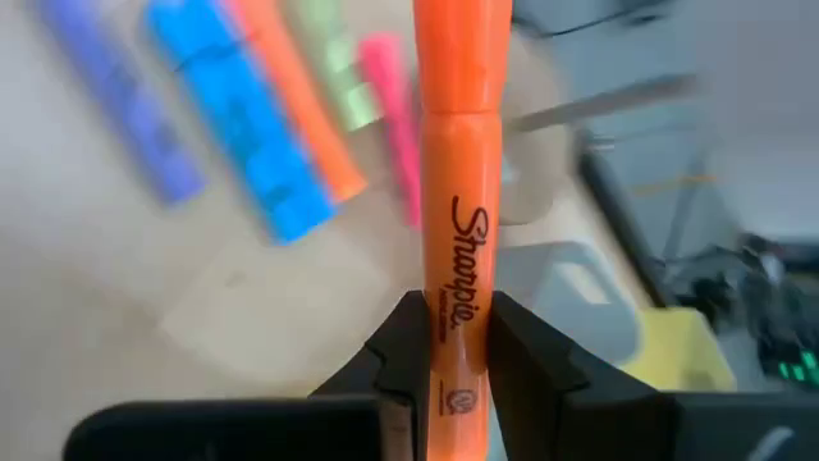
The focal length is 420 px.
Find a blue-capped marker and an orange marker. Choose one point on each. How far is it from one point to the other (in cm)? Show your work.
Blue-capped marker: at (188, 23), depth: about 18.5 cm
Orange marker: at (316, 133), depth: about 22.8 cm
Offset in the image plane: about 6.2 cm
Depth offset = 22.8 - 18.5 = 4.3 cm
Distance = sqrt(offset in the image plane^2 + depth offset^2) = sqrt(6.2^2 + 4.3^2) = 7.5 cm
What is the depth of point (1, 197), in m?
0.15
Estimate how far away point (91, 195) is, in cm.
17.0
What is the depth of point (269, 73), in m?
0.21
